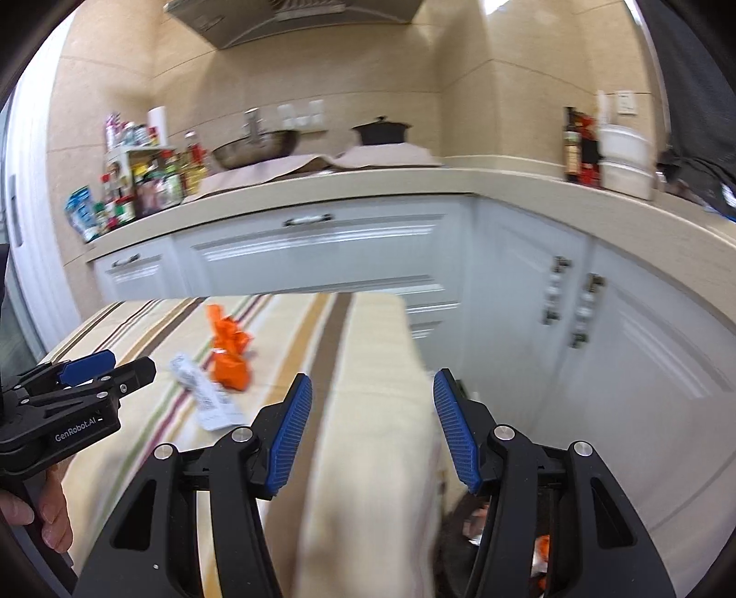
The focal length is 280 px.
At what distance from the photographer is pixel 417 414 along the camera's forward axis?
8.96 inches

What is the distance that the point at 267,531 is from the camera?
13.2 cm

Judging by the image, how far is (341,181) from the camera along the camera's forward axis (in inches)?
23.29

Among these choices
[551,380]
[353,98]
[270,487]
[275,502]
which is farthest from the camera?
[353,98]

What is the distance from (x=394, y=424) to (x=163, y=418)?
9.16 inches

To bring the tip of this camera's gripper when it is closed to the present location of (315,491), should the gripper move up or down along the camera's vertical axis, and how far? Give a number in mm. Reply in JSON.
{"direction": "down", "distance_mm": 89}

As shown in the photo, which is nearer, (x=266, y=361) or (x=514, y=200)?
(x=266, y=361)

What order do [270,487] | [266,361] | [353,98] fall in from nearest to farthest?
[270,487], [266,361], [353,98]

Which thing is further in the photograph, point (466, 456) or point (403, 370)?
point (403, 370)

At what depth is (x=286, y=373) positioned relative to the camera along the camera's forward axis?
0.917 feet

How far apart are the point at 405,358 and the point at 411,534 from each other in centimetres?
18.0

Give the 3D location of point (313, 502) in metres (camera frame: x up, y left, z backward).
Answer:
(-0.130, 0.039, -0.156)

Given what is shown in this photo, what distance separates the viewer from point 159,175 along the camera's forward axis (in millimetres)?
664

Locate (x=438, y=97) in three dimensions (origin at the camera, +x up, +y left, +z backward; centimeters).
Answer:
(92.6, -29.1, -95.6)

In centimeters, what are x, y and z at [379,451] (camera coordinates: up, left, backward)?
(-10.6, -0.6, -19.2)

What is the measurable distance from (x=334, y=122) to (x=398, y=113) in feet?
0.898

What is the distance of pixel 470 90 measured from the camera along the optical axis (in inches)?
27.24

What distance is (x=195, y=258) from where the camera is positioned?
65.1cm

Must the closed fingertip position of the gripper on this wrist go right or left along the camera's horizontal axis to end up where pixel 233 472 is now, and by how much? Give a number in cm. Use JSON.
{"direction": "left", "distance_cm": 3.7}

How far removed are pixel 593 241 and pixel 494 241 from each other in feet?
1.021

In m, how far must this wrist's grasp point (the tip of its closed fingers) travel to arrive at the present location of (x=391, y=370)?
0.150

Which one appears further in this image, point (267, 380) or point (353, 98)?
point (353, 98)

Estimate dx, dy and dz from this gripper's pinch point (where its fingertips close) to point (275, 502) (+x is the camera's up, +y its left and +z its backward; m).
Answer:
(-0.097, 0.068, -0.024)

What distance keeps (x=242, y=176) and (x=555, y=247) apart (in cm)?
79.9

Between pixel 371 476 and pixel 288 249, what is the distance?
597mm

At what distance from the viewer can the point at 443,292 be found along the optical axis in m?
0.779

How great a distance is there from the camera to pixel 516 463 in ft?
0.199
